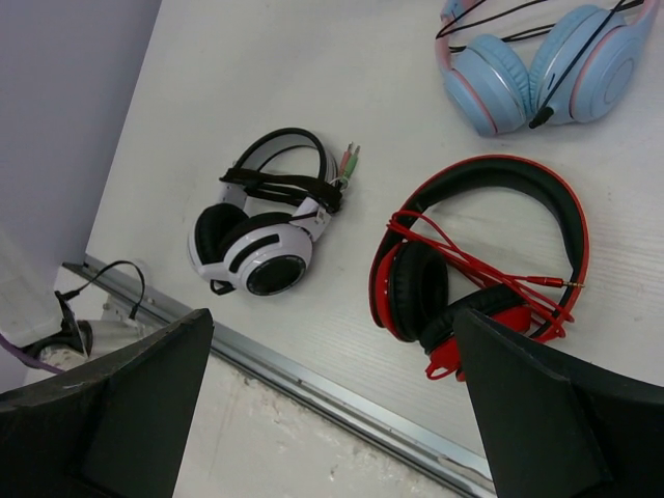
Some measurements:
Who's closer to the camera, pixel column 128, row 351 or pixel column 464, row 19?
Pixel column 128, row 351
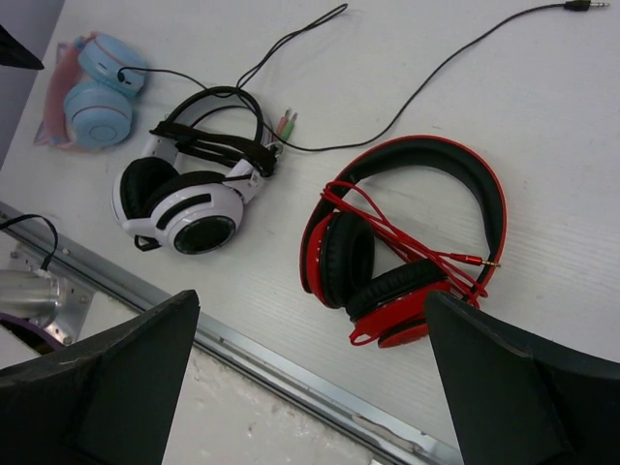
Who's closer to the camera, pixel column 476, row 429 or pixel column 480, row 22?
Pixel column 476, row 429
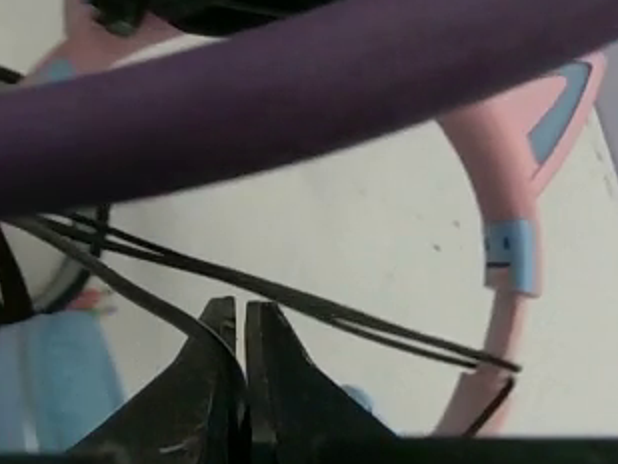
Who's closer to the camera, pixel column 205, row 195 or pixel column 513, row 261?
Pixel column 513, row 261
